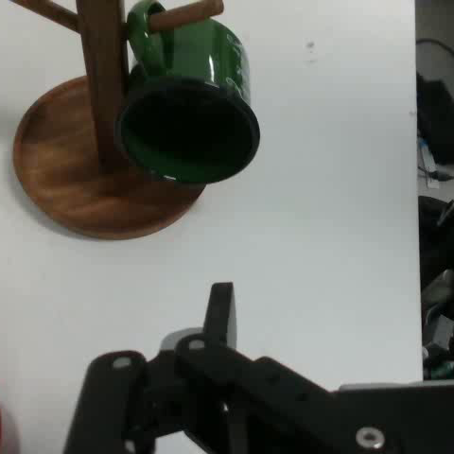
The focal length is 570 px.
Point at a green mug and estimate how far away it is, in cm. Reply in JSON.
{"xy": [187, 125], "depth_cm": 42.7}
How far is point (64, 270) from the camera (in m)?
0.40
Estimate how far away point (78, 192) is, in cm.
42.1
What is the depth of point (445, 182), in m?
1.19
